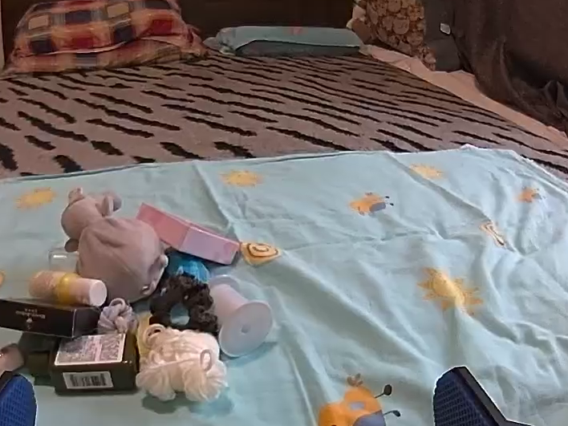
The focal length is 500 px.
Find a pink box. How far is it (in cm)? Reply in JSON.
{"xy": [175, 231], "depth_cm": 44.0}
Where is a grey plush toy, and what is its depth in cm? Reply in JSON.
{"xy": [121, 253], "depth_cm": 41.5}
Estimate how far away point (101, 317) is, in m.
0.38
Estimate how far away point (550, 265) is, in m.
0.46
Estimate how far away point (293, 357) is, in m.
0.36
